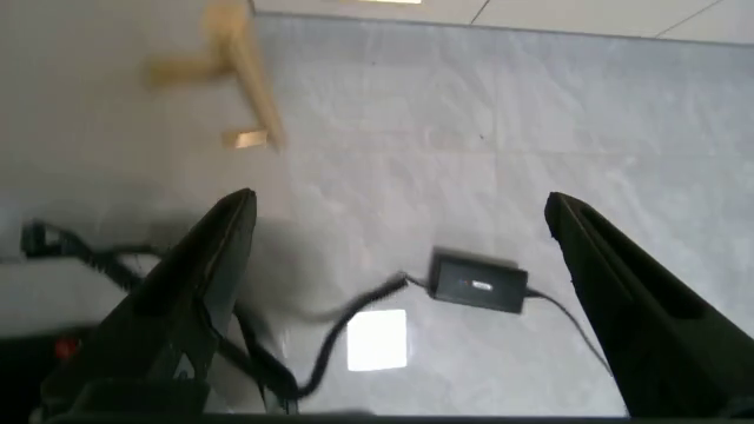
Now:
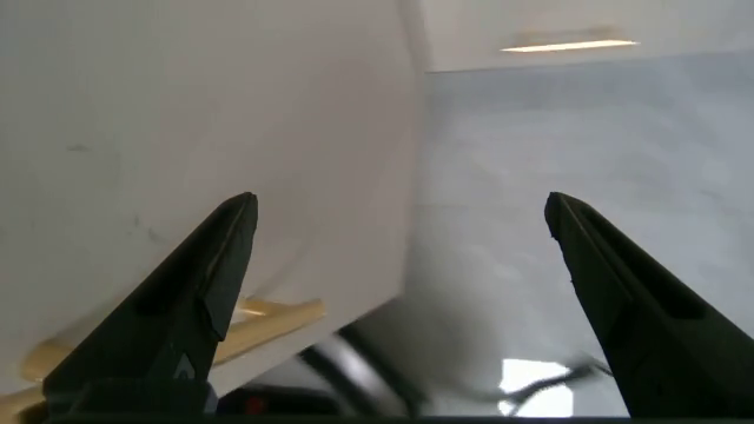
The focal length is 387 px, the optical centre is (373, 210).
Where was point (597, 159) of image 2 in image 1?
[407, 109]
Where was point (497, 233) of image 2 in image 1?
[327, 173]
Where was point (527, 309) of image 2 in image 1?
[353, 238]
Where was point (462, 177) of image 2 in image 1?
[293, 121]
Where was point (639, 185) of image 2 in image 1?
[437, 132]
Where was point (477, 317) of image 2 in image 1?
[311, 249]
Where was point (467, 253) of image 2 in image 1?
[300, 192]
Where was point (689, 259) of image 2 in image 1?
[471, 190]
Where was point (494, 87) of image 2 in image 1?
[321, 39]
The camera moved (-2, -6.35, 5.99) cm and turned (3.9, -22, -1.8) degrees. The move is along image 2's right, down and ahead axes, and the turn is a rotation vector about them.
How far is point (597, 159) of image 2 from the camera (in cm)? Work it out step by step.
In image 1: (407, 109)
Lens distortion: small
Without the rotation = (407, 109) rotated by (-3.9, 22, 1.8) degrees = (572, 131)
Disparity in y = 131 - 159 = -28 px
Pixels from centre = 131 - 210 = -79 px
Depth = (focal length * move down - pixels from centre * move ahead) / disparity = (387 * (-6.35) - (-79) * 5.99) / (-28) = (-2457.45 - (-473.21)) / (-28) = -1984.24 / (-28) = 70.9 cm
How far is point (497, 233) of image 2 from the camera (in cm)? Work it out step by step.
In image 1: (327, 173)
Lens distortion: small
Without the rotation = (327, 173) rotated by (-3.9, 22, 1.8) degrees = (479, 200)
Disparity in y = 200 - 233 = -33 px
Pixels from centre = 200 - 210 = -10 px
Depth = (focal length * move down - pixels from centre * move ahead) / disparity = (387 * (-6.35) - (-10) * 5.99) / (-33) = (-2457.45 - (-59.9)) / (-33) = -2397.55 / (-33) = 72.7 cm
